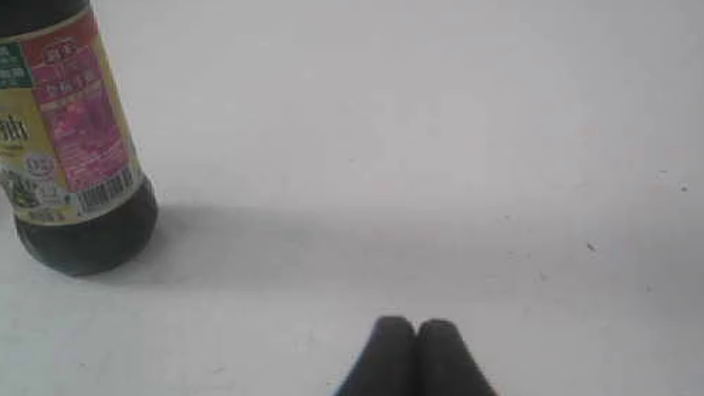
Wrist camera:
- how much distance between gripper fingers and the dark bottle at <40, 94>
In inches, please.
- About 9.7 in
